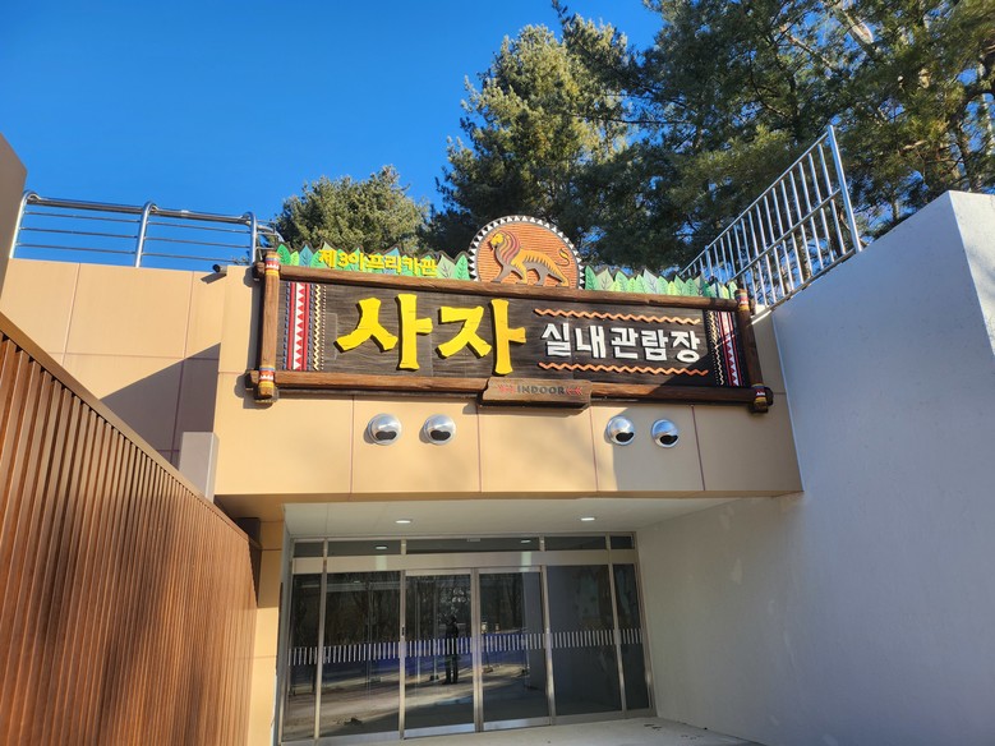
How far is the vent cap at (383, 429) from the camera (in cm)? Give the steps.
Opposite edges: (365, 429), (401, 429)
Real size ≈ 31.3 cm
Size in pixels = 401 - 365 = 36 px
Focal length ≈ 690 px
Depth = focal length · real size / size in pixels = 690 · 31.3 / 36 = 599.9 cm
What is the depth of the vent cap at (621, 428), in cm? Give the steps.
Opposite edges: (619, 414), (619, 445)
Real size ≈ 29.7 cm
Size in pixels = 445 - 414 = 31 px
Depth = focal length · real size / size in pixels = 690 · 29.7 / 31 = 661.1 cm
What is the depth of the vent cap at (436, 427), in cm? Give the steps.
Opposite edges: (421, 429), (455, 429)
Real size ≈ 30.7 cm
Size in pixels = 455 - 421 = 34 px
Depth = focal length · real size / size in pixels = 690 · 30.7 / 34 = 623.0 cm
